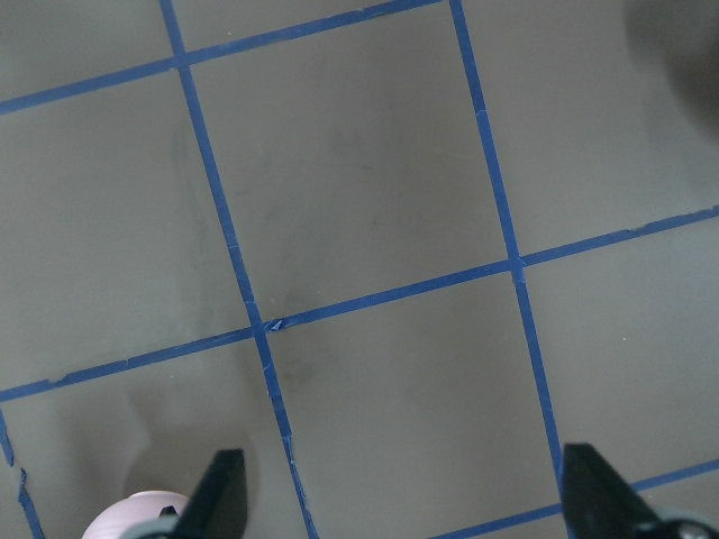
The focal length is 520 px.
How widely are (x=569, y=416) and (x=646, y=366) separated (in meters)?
0.08

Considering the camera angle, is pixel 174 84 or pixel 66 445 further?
pixel 66 445

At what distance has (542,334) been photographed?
470 millimetres

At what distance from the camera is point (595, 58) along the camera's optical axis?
0.45m

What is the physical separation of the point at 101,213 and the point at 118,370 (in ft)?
0.45

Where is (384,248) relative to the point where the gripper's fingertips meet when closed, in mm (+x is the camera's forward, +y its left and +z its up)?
(296, -8, 78)

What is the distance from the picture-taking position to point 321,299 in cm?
45.8

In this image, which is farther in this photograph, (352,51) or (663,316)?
(663,316)

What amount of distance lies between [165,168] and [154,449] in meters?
0.25

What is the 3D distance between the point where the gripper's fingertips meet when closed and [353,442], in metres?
0.33

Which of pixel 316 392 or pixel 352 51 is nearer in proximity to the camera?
pixel 352 51

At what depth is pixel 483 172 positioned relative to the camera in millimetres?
452

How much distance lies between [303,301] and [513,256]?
0.19 m

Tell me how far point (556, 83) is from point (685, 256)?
0.637 ft

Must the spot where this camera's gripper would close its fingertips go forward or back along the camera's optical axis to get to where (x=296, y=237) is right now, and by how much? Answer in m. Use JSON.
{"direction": "forward", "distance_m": 0.291}

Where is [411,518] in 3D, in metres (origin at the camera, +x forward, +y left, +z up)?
(0.483, -0.047, -0.229)

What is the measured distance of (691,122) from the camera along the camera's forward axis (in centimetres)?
45.5

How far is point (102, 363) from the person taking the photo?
457 millimetres

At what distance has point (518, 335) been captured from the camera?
0.47 m

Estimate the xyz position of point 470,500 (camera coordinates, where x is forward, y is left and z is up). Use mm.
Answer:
(484, -101, -213)

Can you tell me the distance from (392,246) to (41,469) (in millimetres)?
372

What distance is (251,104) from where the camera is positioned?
0.44 meters

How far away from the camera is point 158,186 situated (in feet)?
1.45

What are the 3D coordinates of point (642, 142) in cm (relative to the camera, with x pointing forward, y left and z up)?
(45.5, -24.6, 11.3)

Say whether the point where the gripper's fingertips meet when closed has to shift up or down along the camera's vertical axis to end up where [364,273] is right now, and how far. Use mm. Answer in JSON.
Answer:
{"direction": "up", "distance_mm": 56}
